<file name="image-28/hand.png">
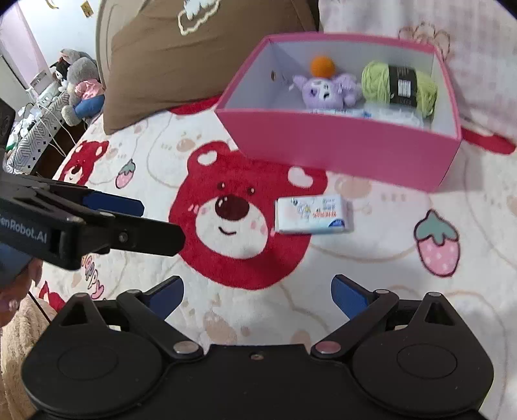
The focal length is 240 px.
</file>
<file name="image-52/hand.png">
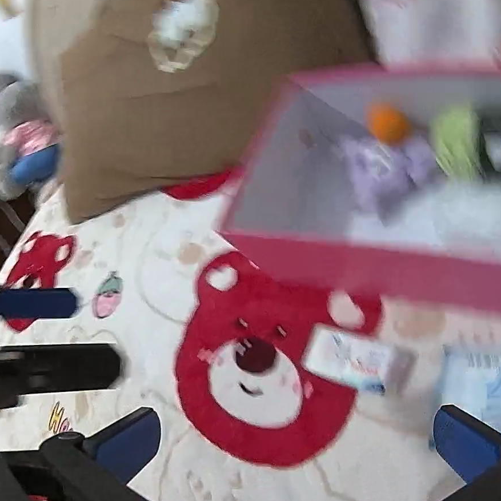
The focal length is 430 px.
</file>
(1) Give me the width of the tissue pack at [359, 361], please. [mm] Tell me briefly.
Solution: For the tissue pack at [359, 361], the width is 44 millimeters.
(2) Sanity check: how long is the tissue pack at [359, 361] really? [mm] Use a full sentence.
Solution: The length of the tissue pack at [359, 361] is about 96 millimeters.
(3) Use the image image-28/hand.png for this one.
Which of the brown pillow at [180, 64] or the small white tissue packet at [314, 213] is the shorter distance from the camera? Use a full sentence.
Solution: Of the brown pillow at [180, 64] and the small white tissue packet at [314, 213], nearest the camera position is the small white tissue packet.
